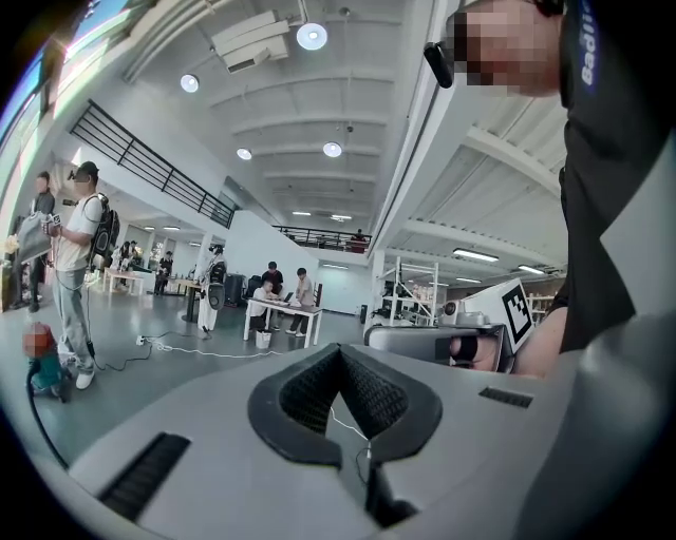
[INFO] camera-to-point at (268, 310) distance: 10.3 ft
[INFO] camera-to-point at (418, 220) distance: 9.1 ft
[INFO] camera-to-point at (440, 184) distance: 5.7 ft
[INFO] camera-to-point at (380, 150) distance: 15.8 ft
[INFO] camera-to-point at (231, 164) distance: 16.7 ft
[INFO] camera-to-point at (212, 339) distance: 6.8 ft
